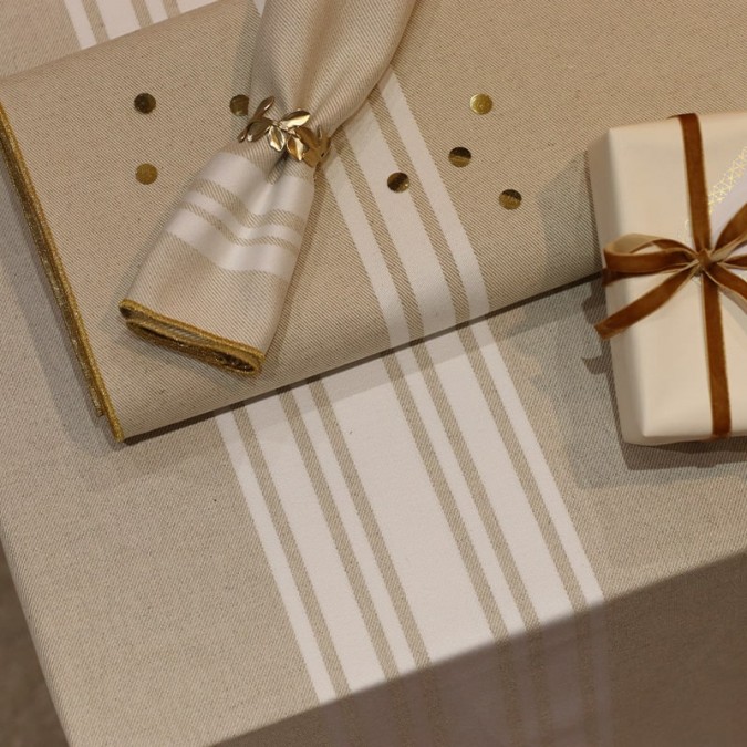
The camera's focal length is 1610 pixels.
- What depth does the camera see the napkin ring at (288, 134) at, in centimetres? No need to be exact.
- around 94cm
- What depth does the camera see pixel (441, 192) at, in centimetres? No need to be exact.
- around 96cm
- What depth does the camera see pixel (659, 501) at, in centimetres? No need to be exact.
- around 96cm
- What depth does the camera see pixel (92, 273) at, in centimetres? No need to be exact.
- around 95cm
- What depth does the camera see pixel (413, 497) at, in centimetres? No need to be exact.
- around 97cm
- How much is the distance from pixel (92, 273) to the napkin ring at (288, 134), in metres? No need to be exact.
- around 0.14m
